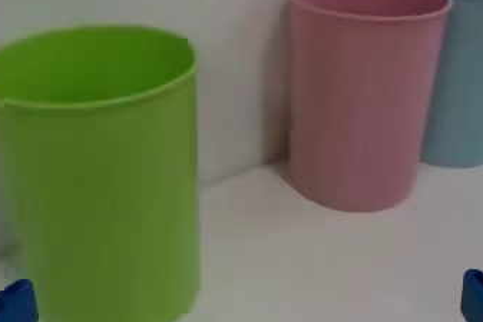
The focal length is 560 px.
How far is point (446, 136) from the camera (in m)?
0.674
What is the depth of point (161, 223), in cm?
42.1
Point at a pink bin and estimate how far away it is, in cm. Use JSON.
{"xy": [366, 90], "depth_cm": 54.9}
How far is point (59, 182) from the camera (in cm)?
37.4
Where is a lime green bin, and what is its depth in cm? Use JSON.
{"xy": [95, 182], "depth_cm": 37.7}
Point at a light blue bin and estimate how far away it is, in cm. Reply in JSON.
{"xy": [476, 59], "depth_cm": 62.4}
